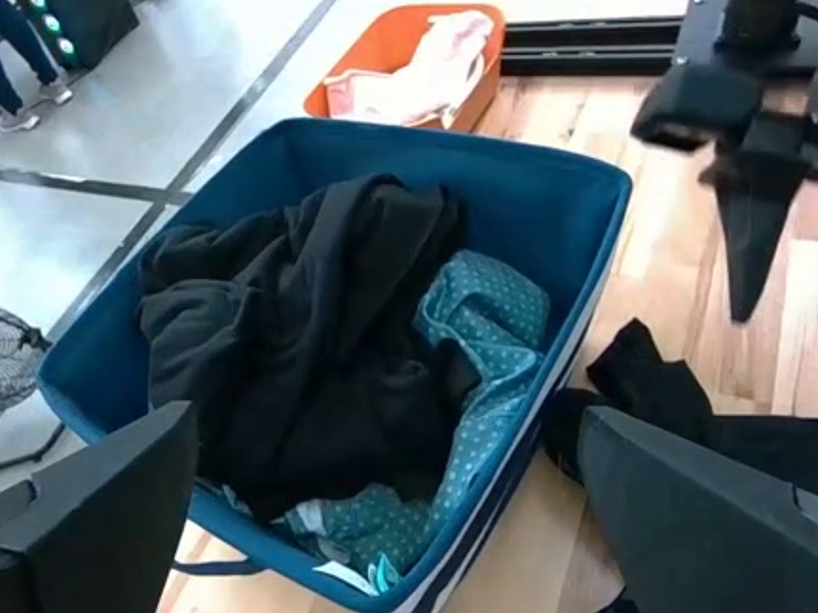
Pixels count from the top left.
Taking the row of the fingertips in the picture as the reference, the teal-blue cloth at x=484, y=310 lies above it.
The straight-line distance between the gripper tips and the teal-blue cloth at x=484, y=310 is 308 millimeters.
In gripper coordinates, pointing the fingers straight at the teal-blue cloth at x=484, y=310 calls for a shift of 87 millimeters right and 65 millimeters down.
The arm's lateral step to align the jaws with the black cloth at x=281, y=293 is 45 millimeters left.
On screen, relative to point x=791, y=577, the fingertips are higher.
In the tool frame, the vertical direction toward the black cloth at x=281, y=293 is down.
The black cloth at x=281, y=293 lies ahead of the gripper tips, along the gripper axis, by 284 millimeters.
